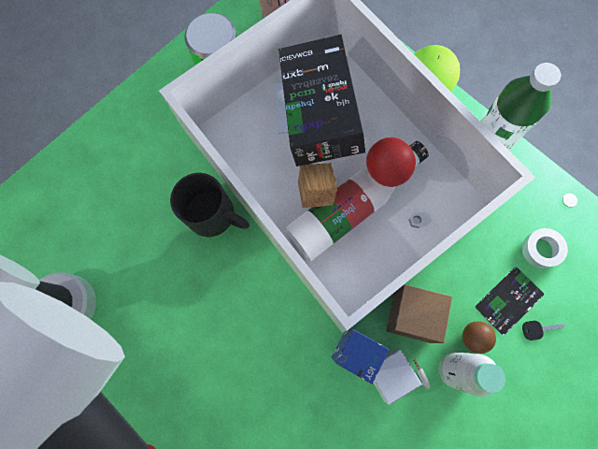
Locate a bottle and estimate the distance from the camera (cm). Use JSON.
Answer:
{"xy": [521, 105], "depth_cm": 56.5}

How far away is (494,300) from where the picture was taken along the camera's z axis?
2.109ft

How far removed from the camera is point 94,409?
21.4cm

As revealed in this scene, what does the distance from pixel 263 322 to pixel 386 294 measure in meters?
0.201

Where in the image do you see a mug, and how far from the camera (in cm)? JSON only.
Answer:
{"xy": [203, 204], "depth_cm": 69.3}

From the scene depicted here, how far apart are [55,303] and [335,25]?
0.629 m

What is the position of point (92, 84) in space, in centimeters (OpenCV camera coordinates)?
(-69.0, -46.8, 152.1)

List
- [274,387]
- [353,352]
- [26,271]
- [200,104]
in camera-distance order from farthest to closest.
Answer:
1. [200,104]
2. [274,387]
3. [26,271]
4. [353,352]

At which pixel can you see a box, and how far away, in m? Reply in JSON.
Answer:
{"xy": [320, 101], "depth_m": 0.592}

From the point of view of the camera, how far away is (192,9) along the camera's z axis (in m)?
1.578

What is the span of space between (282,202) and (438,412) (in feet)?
1.199

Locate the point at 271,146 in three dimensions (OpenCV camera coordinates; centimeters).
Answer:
(-4.3, -12.3, 71.4)

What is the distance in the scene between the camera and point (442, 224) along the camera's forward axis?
67.1 centimetres

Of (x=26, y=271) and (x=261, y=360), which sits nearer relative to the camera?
(x=26, y=271)

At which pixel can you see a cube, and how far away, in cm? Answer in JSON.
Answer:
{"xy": [395, 377], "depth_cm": 57.7}

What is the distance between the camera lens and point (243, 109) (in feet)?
2.400

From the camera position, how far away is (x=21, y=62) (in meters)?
1.554

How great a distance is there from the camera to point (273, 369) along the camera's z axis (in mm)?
633

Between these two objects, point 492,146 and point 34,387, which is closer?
point 34,387

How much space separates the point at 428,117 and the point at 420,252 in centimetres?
19.7

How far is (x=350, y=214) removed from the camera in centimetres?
62.4
